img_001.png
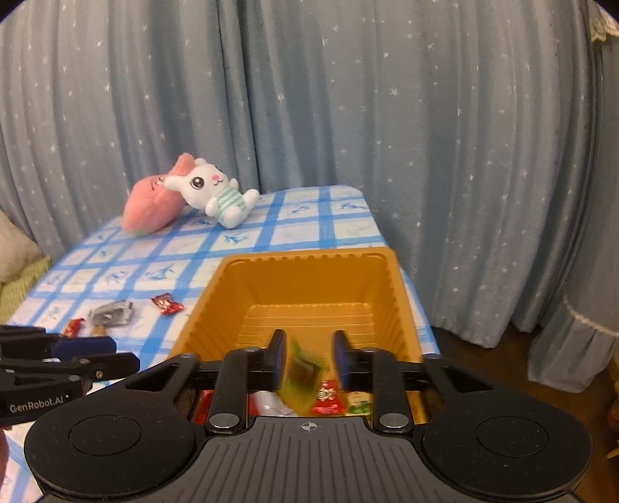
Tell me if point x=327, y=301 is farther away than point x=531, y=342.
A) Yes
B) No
B
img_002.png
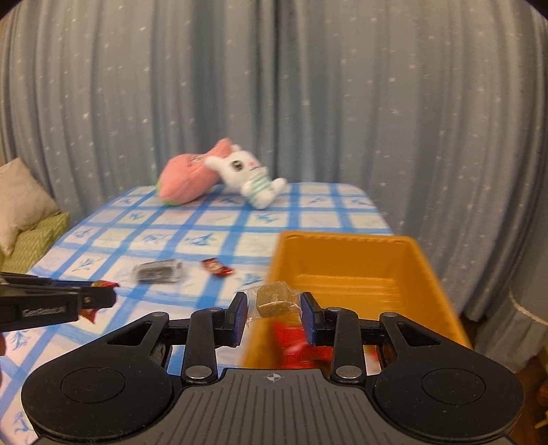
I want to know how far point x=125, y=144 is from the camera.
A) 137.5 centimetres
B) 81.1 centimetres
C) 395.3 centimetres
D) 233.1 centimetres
B
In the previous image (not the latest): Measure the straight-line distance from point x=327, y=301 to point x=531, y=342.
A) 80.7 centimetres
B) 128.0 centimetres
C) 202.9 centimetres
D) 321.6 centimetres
B
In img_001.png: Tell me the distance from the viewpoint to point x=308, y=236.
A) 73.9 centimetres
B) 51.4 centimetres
B
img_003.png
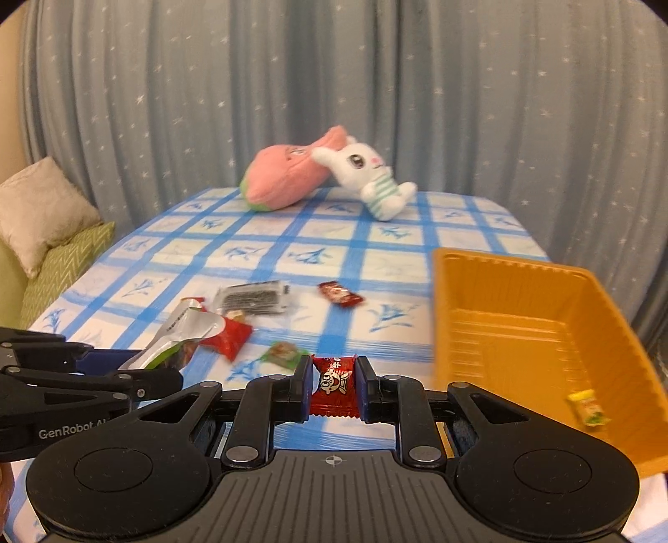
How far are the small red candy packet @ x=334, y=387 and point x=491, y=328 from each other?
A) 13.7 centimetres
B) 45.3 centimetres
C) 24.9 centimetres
C
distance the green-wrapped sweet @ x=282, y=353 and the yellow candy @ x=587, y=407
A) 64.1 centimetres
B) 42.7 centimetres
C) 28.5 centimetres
C
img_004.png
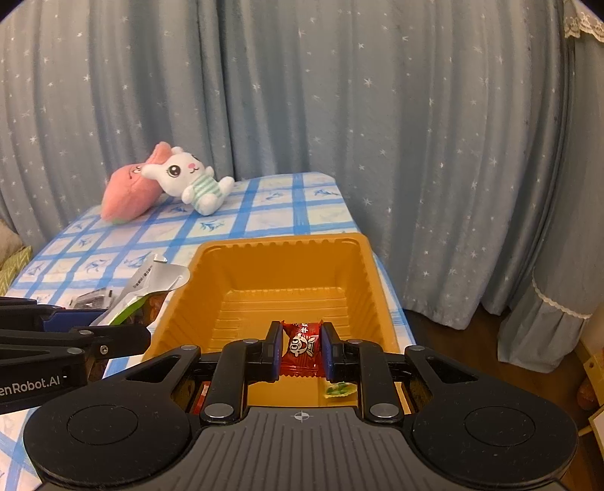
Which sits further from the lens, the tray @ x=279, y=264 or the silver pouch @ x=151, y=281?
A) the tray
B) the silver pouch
A
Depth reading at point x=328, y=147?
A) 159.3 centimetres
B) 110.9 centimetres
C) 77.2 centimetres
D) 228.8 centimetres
C
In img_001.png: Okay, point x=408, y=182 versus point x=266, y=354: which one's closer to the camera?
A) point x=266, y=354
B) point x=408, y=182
A
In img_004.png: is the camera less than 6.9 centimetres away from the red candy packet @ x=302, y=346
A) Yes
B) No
B
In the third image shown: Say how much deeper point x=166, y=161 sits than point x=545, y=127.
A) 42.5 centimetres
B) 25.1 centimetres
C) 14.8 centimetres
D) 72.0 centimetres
B
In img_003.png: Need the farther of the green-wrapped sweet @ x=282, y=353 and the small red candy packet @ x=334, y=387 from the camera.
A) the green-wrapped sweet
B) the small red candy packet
A
